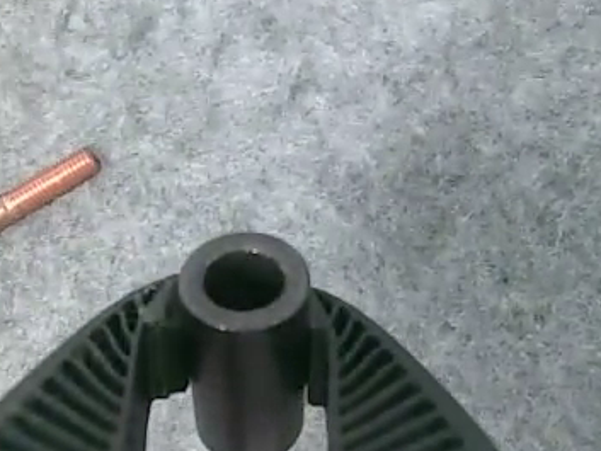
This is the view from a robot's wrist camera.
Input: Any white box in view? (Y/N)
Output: N
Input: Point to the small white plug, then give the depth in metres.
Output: I don't see any small white plug in this image.
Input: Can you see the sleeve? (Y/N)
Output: Y
